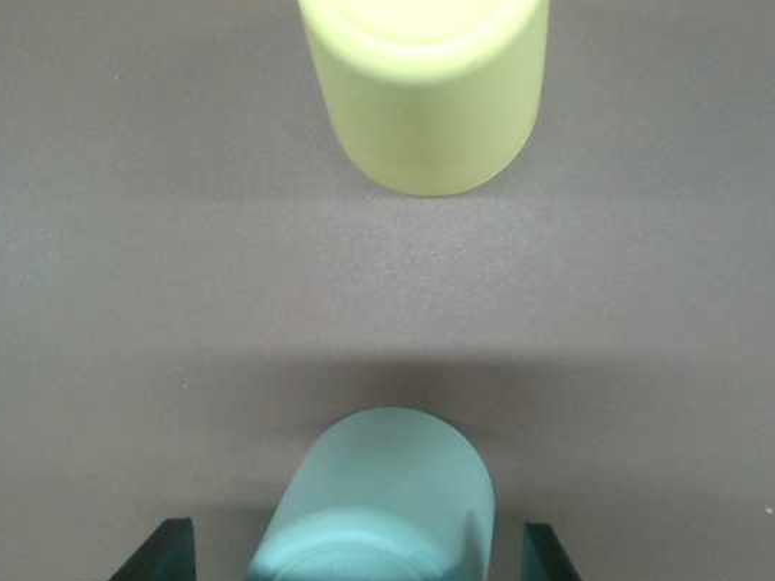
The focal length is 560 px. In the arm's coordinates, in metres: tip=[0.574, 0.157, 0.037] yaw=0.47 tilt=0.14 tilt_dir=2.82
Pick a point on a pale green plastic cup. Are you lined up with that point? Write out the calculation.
Pale green plastic cup: at (368, 541)
Where the gripper would land: (363, 537)
Gap right in the image ~ 0.007 m
Gap up in the image ~ 0.013 m
Image right, in the arm's axes = (cos(yaw), sin(yaw)) = (cos(0.47), sin(0.47)) = (0.892, 0.453)
Image up, in the arm's axes = (-sin(yaw), cos(yaw)) = (-0.453, 0.892)
Move = gap right * image right + gap up * image up = 0.007 * (0.892, 0.453) + 0.013 * (-0.453, 0.892) = (0.000, 0.015) m
New position = tip + move = (0.574, 0.157) + (0.000, 0.015) = (0.574, 0.172) m
Length of the move = sqrt(0.000**2 + 0.015**2) = 0.015 m
Lined up (within 0.02 m)? 0.015 < 0.02, so yes
